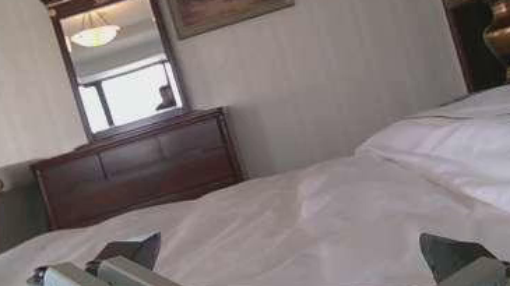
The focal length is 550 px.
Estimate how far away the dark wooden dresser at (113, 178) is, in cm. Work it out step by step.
True span ≈ 109.7 cm
Edges: (44, 200), (232, 142)
Span in pixels = √((232 - 44)² + (200 - 142)²) = 197 px
Depth = focal length · true span / span in pixels = 550 · 109.7 / 197 = 306.3 cm
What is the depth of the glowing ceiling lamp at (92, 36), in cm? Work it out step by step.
True span ≈ 20.9 cm
Edges: (86, 47), (104, 18)
Span in pixels = √((104 - 86)² + (47 - 18)²) = 34 px
Depth = focal length · true span / span in pixels = 550 · 20.9 / 34 = 338.1 cm
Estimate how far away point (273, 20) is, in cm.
345.9
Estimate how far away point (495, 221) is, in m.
0.702
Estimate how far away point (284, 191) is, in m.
1.278
